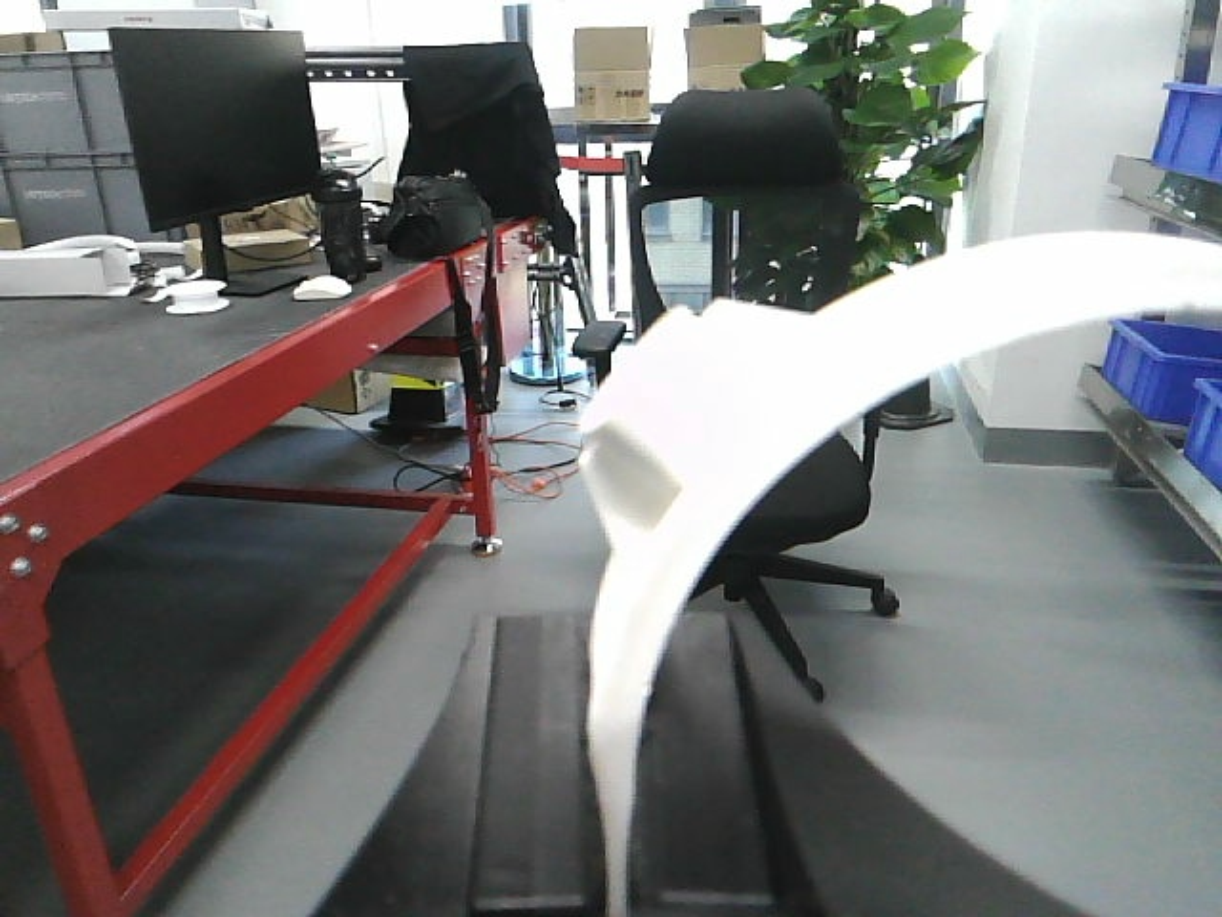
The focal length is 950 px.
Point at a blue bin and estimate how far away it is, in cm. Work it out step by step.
Location: (1190, 134)
Edge pixels: (1186, 172), (1192, 85)
Apparent size = √((1192 - 1186)² + (172 - 85)²) = 87 px
Real size ≈ 16.6 cm
Depth = focal length × real size / apparent size = 950 × 16.6 / 87 = 181.3 cm
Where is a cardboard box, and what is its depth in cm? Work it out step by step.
Location: (608, 56)
Edge pixels: (575, 74), (648, 74)
Apparent size = 648 - 575 = 73 px
Real size ≈ 23.9 cm
Depth = focal length × real size / apparent size = 950 × 23.9 / 73 = 311.0 cm
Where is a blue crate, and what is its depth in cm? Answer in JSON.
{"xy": [1156, 362], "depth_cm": 203.2}
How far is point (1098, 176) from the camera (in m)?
2.33
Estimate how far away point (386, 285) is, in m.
1.82
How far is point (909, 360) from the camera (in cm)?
8.0
